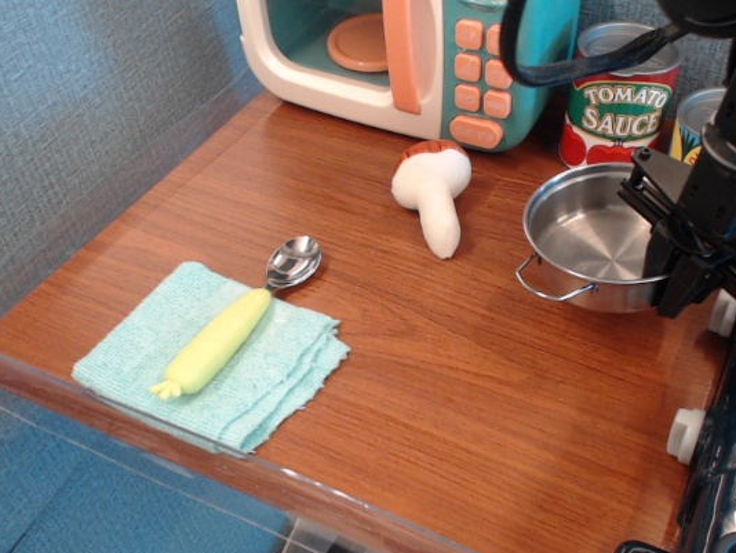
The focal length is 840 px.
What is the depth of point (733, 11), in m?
0.24
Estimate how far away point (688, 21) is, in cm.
25.5
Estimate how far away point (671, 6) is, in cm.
25.1
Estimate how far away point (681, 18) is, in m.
0.26
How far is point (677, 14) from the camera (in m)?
0.26
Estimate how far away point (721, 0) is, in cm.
23.6
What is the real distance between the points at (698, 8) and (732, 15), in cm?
1.0
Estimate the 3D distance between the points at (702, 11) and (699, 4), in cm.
0.2
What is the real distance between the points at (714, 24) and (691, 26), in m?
0.007
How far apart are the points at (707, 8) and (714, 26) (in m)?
0.007
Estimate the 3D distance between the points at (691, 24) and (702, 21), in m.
0.004
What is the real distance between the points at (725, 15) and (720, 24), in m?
0.005
